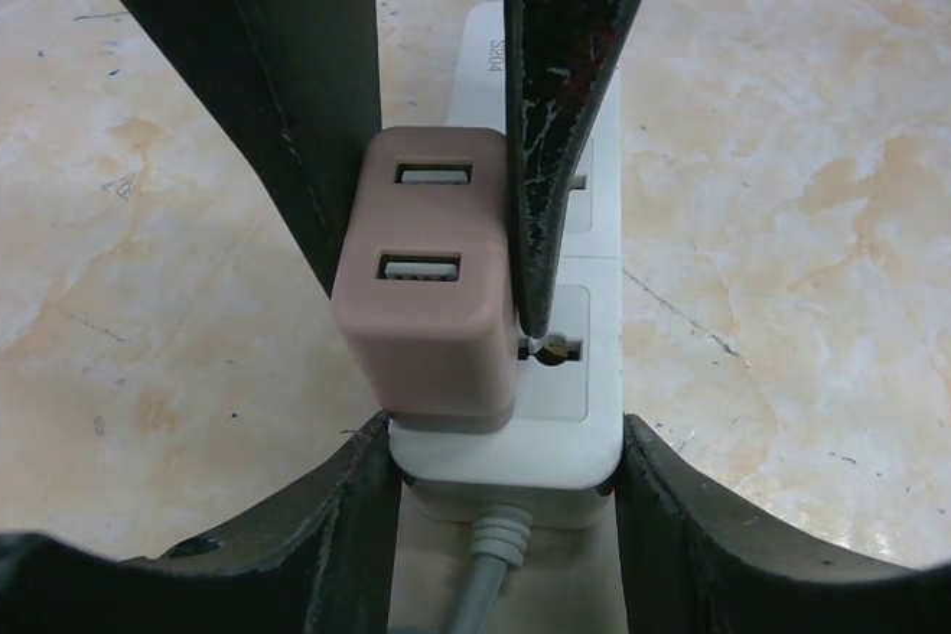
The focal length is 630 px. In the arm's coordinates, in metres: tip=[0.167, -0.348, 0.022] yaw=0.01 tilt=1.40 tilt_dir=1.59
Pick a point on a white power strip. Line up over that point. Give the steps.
White power strip: at (534, 465)
Where the gripper would land: (508, 427)
Gap right in the image: about 0.007 m
Gap up in the image: about -0.018 m
Image right, in the arm's axes = (cos(yaw), sin(yaw)) = (cos(0.01), sin(0.01)) = (1.000, 0.010)
Image up, in the arm's axes = (-sin(yaw), cos(yaw)) = (-0.010, 1.000)
Move = gap right * image right + gap up * image up = 0.007 * (1.000, 0.010) + (-0.018) * (-0.010, 1.000) = (0.007, -0.018) m
Goal = tip + move = (0.167, -0.348) + (0.007, -0.018) = (0.174, -0.366) m
Distance to move = sqrt(0.007^2 + (-0.018)^2) = 0.019 m
Lined up before moving (within 0.02 m)? 0.019 < 0.02, so yes
